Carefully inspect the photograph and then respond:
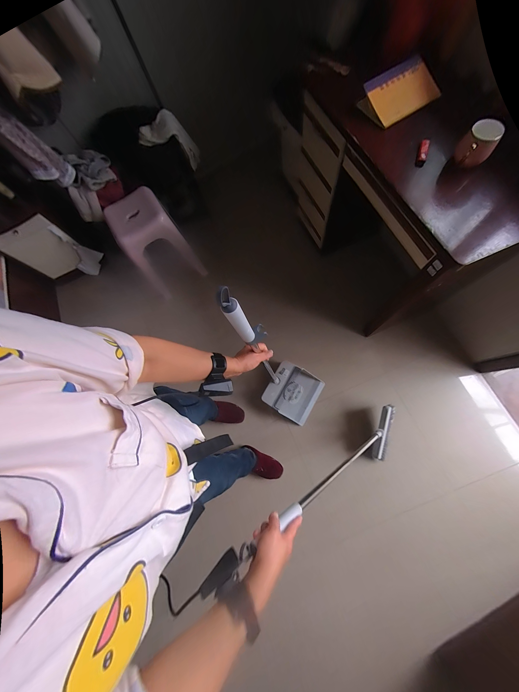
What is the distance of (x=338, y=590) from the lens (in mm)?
1015

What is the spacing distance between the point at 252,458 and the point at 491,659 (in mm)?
1125

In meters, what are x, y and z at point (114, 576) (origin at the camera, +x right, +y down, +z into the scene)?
(-0.124, 0.197, 0.189)

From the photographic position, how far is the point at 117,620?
189 millimetres

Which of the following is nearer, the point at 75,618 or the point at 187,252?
the point at 75,618

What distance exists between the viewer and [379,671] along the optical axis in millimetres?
893

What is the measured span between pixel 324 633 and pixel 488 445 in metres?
1.124

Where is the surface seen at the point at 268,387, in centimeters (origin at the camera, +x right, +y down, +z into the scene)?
(4.6, 21.4, 113.3)

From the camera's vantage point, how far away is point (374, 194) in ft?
2.841

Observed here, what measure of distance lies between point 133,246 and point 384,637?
207.7 centimetres

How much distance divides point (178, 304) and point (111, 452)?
151.3cm

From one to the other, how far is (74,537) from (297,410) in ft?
3.495

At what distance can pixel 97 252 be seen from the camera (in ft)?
4.661

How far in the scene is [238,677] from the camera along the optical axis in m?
0.991

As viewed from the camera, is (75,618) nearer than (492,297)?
Yes

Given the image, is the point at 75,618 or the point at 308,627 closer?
the point at 75,618

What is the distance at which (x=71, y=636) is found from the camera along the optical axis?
0.158 m

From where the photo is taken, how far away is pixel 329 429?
3.758 ft

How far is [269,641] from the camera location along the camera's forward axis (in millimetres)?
1034

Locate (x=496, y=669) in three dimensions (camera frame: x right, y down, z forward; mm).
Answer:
(853, 1165, 795)

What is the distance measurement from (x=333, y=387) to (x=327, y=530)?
0.693 meters
